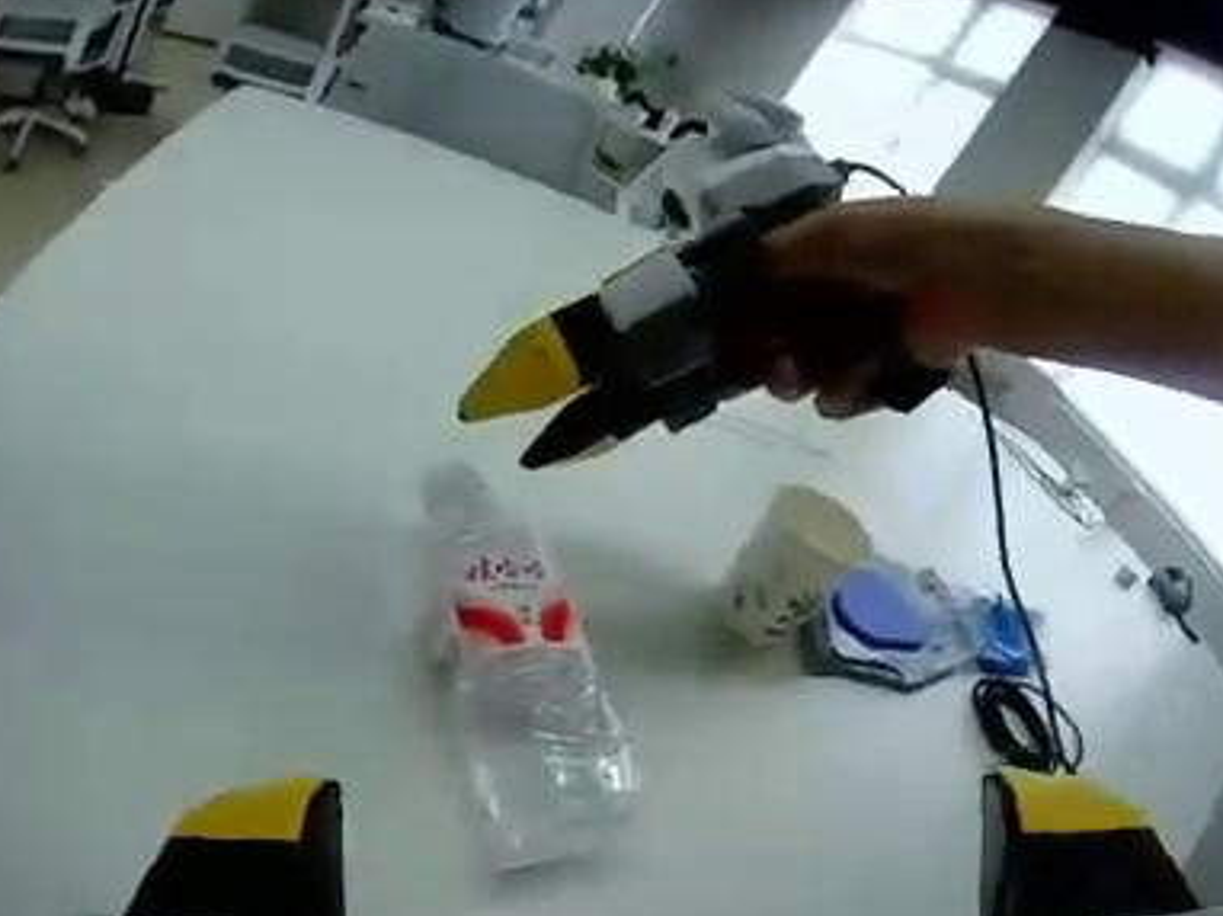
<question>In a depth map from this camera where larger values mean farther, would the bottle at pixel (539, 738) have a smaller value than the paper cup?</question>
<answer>yes</answer>
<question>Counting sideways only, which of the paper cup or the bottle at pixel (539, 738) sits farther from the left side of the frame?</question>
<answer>the paper cup</answer>
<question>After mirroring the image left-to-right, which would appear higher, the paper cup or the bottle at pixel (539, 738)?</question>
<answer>the paper cup</answer>
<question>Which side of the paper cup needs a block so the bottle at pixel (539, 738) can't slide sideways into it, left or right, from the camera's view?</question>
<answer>left</answer>
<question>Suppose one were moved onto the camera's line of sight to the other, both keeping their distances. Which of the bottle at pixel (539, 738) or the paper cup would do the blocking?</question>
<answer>the bottle</answer>
